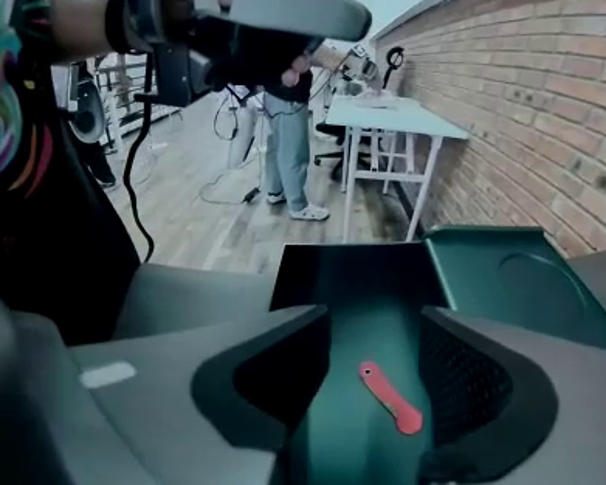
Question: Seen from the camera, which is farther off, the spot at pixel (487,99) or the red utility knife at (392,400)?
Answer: the spot at pixel (487,99)

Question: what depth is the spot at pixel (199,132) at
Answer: around 289.0 centimeters

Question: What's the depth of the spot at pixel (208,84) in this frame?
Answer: around 14.6 centimeters

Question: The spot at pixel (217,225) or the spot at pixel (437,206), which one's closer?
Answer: the spot at pixel (437,206)

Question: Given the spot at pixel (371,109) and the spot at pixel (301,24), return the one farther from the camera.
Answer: the spot at pixel (371,109)

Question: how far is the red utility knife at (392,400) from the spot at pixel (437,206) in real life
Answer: around 116.8 centimeters

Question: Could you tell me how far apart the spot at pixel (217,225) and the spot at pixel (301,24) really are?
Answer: around 148.6 centimeters

